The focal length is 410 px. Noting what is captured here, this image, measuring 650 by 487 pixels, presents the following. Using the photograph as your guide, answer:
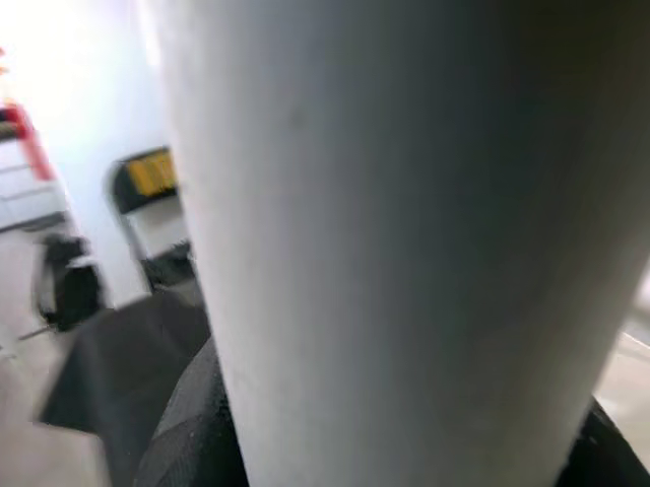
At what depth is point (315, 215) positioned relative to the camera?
0.044m

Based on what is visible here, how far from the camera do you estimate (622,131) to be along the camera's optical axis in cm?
4.1

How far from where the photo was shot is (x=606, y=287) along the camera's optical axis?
50 mm

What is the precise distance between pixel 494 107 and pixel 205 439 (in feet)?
0.192

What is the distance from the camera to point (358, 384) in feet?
0.169

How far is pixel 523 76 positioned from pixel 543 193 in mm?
12

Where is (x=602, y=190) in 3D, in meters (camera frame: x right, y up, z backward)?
(0.029, 0.005, -0.043)

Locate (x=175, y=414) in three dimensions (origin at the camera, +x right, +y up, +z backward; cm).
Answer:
(-2.3, -2.7, -6.4)

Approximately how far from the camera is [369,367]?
5.0cm

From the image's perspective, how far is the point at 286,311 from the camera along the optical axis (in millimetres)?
50

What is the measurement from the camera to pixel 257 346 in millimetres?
55

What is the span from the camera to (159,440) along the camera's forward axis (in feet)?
0.200

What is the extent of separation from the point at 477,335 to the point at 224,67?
4.0 cm

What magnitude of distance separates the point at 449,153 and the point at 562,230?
0.016 meters

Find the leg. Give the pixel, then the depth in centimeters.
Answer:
(406, 232), 4.3 centimeters
